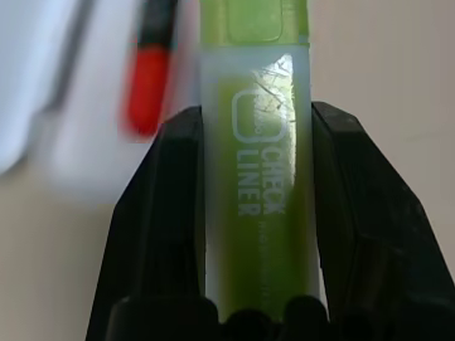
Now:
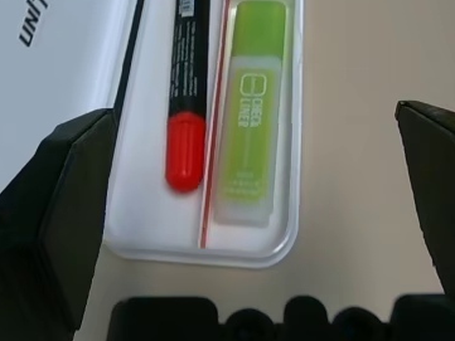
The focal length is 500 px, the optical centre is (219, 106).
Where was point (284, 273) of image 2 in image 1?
hidden
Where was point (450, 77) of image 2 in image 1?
[454, 36]
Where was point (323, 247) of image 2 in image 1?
hidden
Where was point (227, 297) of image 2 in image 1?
hidden
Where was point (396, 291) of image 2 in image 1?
hidden
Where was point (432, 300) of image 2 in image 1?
on the gripper
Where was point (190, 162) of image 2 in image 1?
[149, 103]
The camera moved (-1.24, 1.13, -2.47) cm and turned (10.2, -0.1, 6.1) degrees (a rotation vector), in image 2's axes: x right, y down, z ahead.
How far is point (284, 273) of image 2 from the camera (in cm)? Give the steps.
In image 1: hidden, so can't triangulate
Depth ≈ 19.8 cm
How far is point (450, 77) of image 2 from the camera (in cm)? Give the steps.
In image 1: (454, 36)
Lens distortion: small
Without the rotation = (454, 36) rotated by (-10.2, 0.1, -6.1) degrees = (448, 101)
Disparity in y = 101 - 77 = 24 px
Pixels from centre = 101 - 106 = -5 px
Depth = (focal length · move down - pixels from centre · move ahead) / disparity = (500 · 1.13 - (-5) · (-2.47)) / 24 = (565 - 12.35) / 24 = 552.65 / 24 = 23.0 cm
